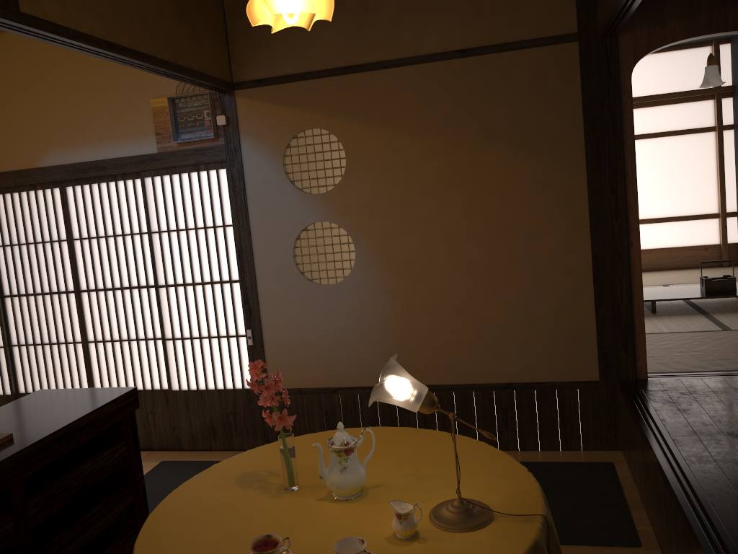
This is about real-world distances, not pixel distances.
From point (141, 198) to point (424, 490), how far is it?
519 cm

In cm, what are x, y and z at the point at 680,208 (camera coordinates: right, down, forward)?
(557, -89, 1141)

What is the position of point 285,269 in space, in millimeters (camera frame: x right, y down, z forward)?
(-551, 72, 4230)

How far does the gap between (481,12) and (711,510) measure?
9.28 feet

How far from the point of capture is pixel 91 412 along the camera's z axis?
96.2 inches

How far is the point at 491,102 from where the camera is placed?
381 cm

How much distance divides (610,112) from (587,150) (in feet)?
0.79

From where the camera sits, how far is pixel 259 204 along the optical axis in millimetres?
4217

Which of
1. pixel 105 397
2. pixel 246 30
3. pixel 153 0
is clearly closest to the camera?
pixel 105 397

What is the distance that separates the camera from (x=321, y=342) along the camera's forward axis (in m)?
4.24

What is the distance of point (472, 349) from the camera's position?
402cm

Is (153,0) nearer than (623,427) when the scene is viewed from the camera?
Yes

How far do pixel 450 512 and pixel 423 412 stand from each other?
31 centimetres

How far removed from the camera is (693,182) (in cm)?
1134

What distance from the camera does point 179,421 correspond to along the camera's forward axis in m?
4.57

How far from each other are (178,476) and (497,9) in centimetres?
351

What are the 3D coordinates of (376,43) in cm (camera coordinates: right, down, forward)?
(5, -132, 392)

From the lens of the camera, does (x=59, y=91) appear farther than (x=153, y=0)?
Yes

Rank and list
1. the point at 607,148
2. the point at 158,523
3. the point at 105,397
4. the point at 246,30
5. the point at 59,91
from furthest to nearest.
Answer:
the point at 59,91
the point at 246,30
the point at 607,148
the point at 105,397
the point at 158,523

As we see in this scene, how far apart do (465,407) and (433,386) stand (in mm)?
244

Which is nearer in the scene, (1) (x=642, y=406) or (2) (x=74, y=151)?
(1) (x=642, y=406)

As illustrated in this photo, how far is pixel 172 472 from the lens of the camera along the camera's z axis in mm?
4208

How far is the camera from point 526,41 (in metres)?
3.72
